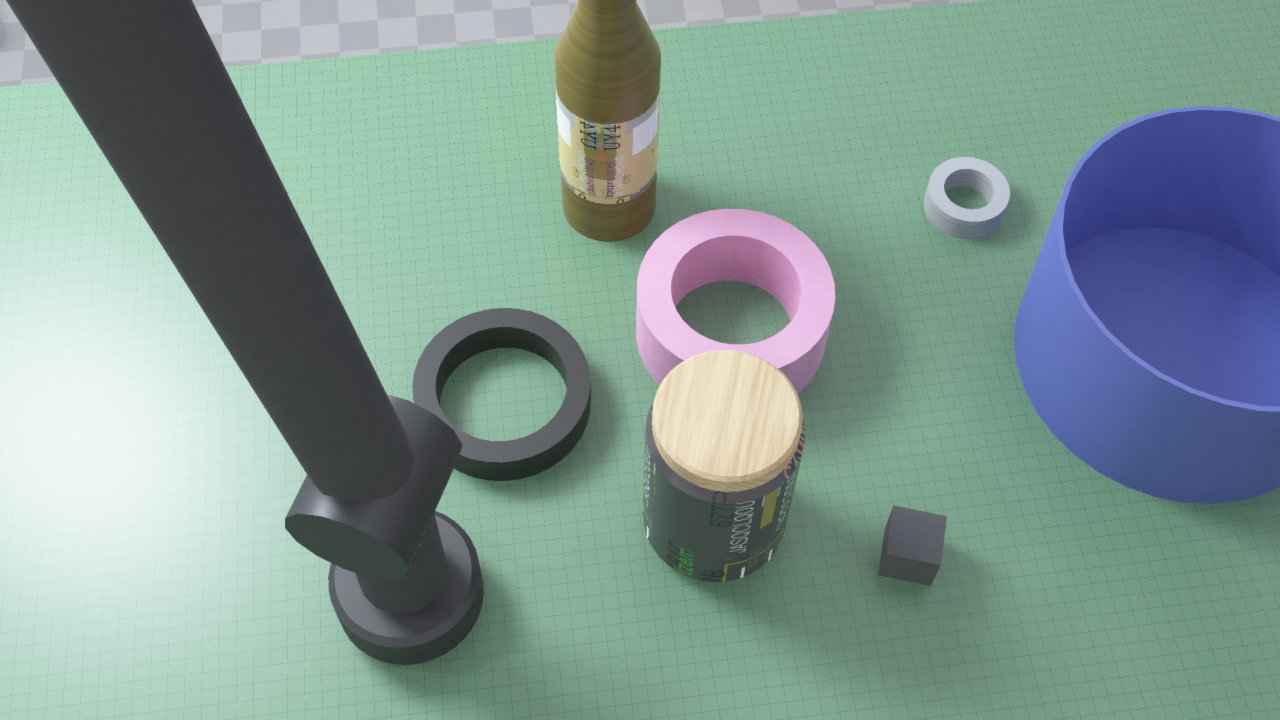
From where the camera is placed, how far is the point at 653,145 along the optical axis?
2.891 ft

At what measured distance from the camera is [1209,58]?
3.353ft

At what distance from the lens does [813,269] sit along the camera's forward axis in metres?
0.871

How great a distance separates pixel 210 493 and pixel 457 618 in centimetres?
17.5

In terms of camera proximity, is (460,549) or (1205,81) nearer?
(460,549)

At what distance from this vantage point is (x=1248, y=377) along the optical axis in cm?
88.8

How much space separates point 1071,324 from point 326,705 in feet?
1.463

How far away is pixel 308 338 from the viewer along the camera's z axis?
561 mm

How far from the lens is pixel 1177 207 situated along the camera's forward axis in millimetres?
925

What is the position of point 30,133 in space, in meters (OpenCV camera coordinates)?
(-0.400, -0.149, 0.976)

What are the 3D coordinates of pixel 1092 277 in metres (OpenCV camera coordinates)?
(0.281, -0.051, 0.924)

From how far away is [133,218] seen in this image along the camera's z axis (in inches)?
37.10

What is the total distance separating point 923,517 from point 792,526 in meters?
0.075

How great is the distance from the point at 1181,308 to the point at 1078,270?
65 mm

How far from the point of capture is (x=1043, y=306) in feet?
2.737

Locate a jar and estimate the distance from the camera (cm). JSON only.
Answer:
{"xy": [721, 464], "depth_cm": 71.7}

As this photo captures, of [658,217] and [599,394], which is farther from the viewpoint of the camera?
[658,217]

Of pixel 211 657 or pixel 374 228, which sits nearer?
pixel 211 657
